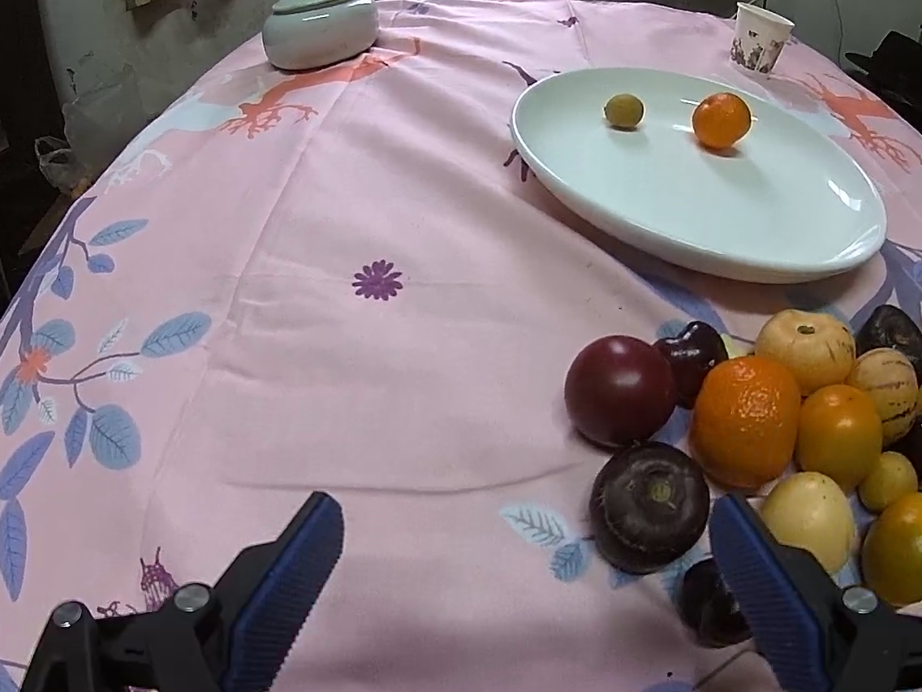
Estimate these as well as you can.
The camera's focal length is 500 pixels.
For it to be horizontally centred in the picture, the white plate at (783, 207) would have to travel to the left.
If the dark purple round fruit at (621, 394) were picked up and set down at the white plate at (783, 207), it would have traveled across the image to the right.
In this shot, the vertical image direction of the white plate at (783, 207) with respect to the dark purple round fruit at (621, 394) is up.
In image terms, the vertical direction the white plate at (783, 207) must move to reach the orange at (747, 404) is down.
